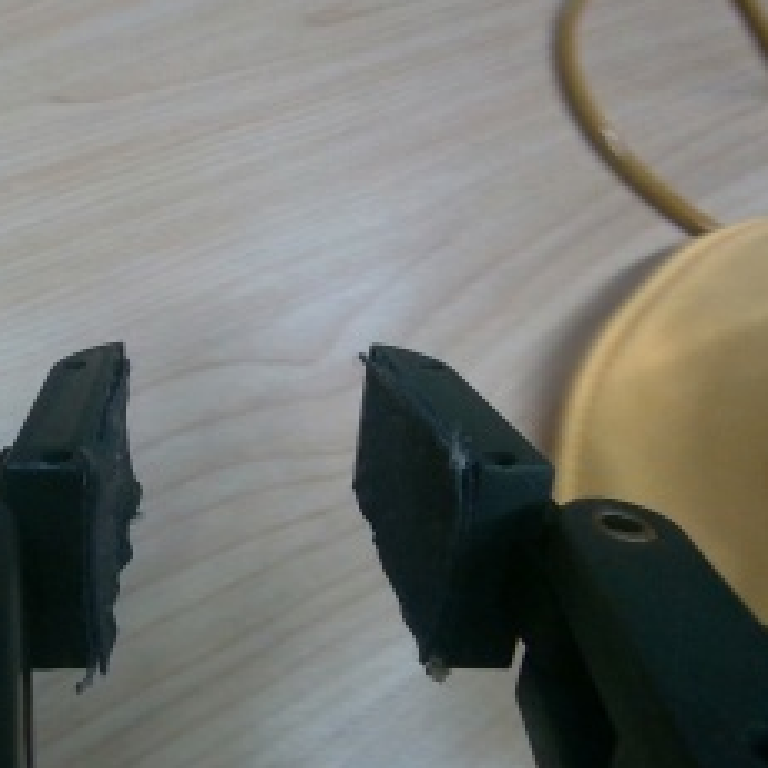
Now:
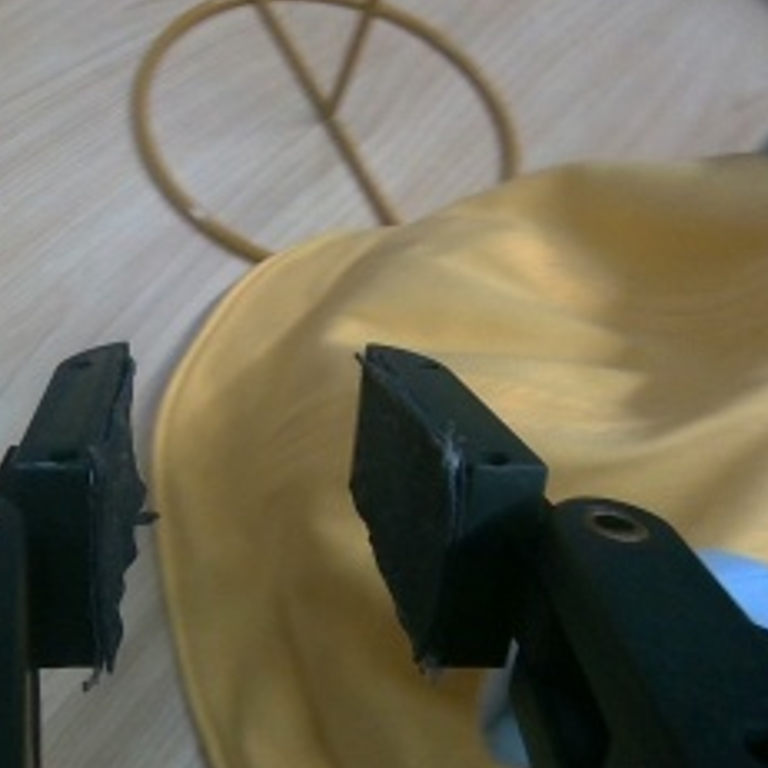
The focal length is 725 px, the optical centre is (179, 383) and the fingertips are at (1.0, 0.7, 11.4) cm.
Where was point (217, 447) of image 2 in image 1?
[672, 417]
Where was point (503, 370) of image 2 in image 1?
out of view
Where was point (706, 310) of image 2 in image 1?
out of view
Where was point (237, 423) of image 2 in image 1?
[716, 396]
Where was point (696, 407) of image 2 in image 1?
out of view
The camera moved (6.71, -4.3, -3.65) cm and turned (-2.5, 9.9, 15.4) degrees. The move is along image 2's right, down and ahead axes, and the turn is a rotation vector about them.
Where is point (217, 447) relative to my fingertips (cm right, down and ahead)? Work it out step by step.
Match in image 1: (672, 417)
Lens distortion: small
Corrected for the turn = (672, 417) rotated by (2.5, -9.9, -15.4) degrees = (497, 280)
Shift in x = 497 − 217 = 280 px
Pixels from centre = 497 − 179 = 318 px
Depth = (focal length × move right − pixels from centre × move ahead) / shift = (725 × 6.71 − 318 × (-3.65)) / 280 = (4864.75 − (-1160.7)) / 280 = 6025.45 / 280 = 21.5 cm
Right of the camera = (x − centre x) × depth / focal length = (217 − 179) × 21.5 / 725 = 1.1 cm
Down from the camera = (y − centre y) × depth / focal length = (447 − 383) × 21.5 / 725 = 1.9 cm
From the fingertips = (right, down, depth) − fingertips = (1.1, 1.9, 21.5) − (1.0, 0.7, 11.4) = (0.1, 1.2, 10.1) cm
Between the fingers? no
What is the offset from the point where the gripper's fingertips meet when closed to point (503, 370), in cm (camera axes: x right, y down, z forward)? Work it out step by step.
Match in image 1: out of view, so can't triangulate
Depth ≈ 14.7 cm
Right of the camera = (x − centre x) × depth / focal length = (503 − 179) × 14.7 / 725 = 6.6 cm
Down from the camera = (y − centre y) × depth / focal length = (370 − 383) × 14.7 / 725 = -0.3 cm
From the fingertips = (right, down, depth) − fingertips = (6.6, -0.3, 14.7) − (1.0, 0.7, 11.4) = (5.6, -1.0, 3.3) cm
Between the fingers? no
